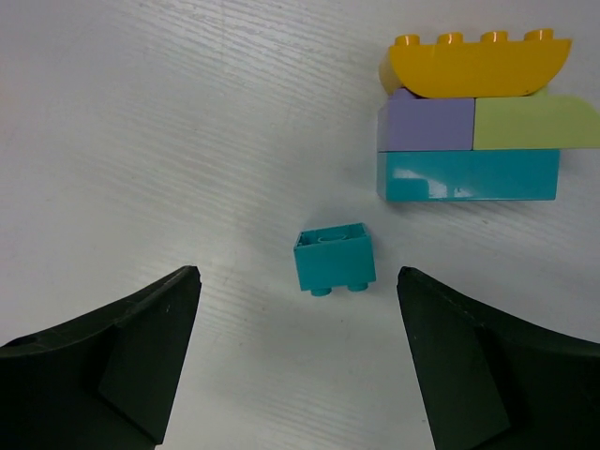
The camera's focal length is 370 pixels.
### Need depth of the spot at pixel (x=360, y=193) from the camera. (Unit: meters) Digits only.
0.174

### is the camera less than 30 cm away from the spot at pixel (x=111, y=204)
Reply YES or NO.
YES.

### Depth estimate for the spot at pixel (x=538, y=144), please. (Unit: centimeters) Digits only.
13.4

